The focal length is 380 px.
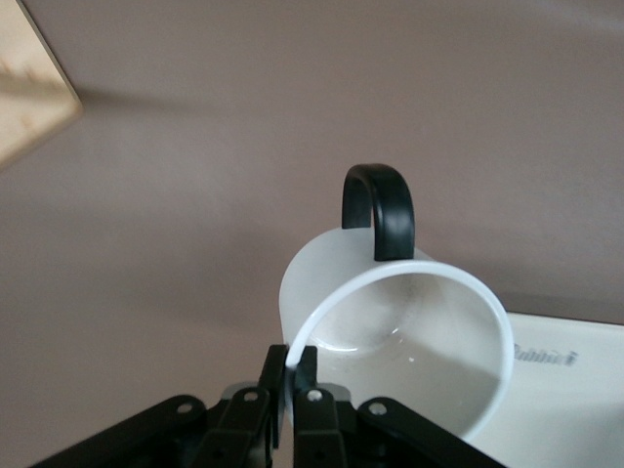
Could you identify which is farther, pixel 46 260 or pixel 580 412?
pixel 46 260

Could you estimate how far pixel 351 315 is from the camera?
8.35 inches

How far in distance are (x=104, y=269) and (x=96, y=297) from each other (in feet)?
0.119

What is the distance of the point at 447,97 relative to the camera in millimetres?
403

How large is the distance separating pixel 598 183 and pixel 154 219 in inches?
19.18

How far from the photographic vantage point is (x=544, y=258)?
40.1cm

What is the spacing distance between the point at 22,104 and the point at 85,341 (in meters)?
0.285

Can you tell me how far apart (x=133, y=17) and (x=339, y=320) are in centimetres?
42.7

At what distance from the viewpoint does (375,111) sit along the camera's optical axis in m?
0.411

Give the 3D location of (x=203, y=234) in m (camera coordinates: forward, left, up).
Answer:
(0.434, 0.124, -0.001)

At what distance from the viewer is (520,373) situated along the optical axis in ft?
1.334

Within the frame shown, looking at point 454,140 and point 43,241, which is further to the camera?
point 43,241

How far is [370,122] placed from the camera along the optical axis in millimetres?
412

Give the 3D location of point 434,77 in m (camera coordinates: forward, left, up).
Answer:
(0.404, -0.131, 0.168)

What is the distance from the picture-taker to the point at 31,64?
0.433m

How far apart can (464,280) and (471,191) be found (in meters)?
0.296

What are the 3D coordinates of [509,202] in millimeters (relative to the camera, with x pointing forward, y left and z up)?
(402, -212, 34)

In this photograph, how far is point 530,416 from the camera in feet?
1.334

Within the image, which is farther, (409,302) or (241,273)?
(241,273)

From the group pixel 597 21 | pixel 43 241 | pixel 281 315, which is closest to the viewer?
pixel 281 315

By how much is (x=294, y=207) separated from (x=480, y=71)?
246mm

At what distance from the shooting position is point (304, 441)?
0.089 m

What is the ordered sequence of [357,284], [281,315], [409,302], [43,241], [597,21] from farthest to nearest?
1. [43,241]
2. [597,21]
3. [409,302]
4. [281,315]
5. [357,284]
